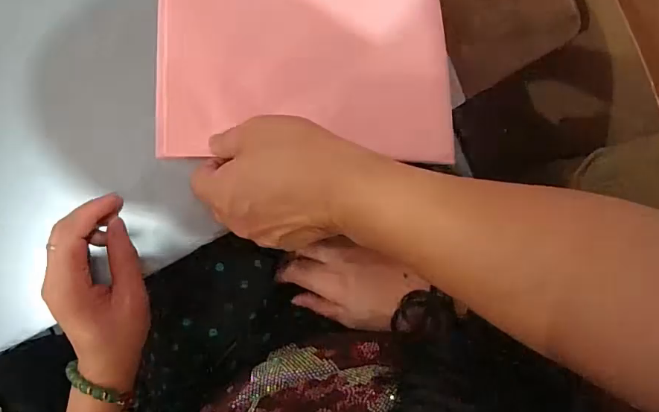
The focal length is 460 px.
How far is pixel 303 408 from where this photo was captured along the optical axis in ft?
0.89

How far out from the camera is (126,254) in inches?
11.21

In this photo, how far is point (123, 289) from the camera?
0.28 metres

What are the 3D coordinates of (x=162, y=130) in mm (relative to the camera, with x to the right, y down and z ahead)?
(-125, -59, 330)

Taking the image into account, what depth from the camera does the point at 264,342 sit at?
38.9cm

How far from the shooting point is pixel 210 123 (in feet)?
1.09

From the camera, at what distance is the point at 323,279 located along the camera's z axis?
363 mm

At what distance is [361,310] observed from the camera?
14.01 inches

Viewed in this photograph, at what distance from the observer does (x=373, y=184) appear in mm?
241

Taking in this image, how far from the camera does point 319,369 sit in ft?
1.03

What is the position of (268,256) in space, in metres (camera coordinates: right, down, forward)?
(-0.054, 0.045, 0.404)

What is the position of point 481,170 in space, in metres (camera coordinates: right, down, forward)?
(0.314, -0.071, 0.906)
